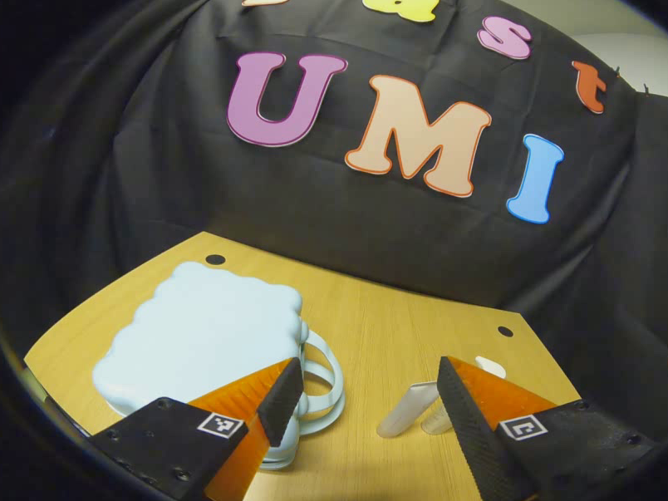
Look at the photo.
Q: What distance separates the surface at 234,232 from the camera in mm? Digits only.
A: 767
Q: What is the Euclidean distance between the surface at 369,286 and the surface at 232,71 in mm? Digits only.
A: 808
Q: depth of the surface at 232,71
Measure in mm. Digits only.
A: 545
